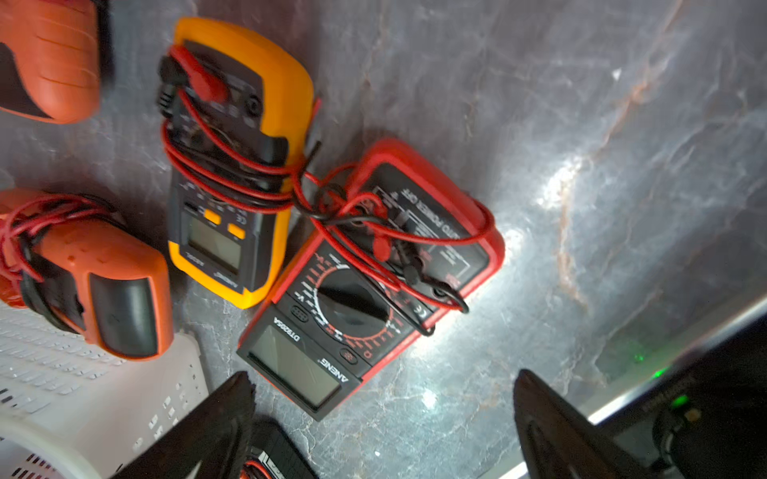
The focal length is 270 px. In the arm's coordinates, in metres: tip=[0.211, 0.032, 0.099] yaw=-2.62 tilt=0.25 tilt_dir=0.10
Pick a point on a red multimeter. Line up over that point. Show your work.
Red multimeter: pixel (365, 282)
Going straight down, the gripper lands at: (405, 292)
Error right in the picture ≈ -0.023 m
Error up in the picture ≈ 0.004 m
Picture right, in the arm's axes = (cos(yaw), sin(yaw)) = (cos(-2.62), sin(-2.62)) = (-0.867, -0.498)
Picture up, in the arm's axes = (-sin(yaw), cos(yaw)) = (0.498, -0.867)
Move = error right · picture right + error up · picture up = -0.023 · (-0.867, -0.498) + 0.004 · (0.498, -0.867) = (0.022, 0.008) m
New position = tip + move = (0.211, 0.032) + (0.022, 0.008) = (0.233, 0.040) m
Distance to move = √(0.022² + 0.008²) = 0.023 m
Lined up already (within 0.02 m)? 0.023 ≥ 0.02, so no
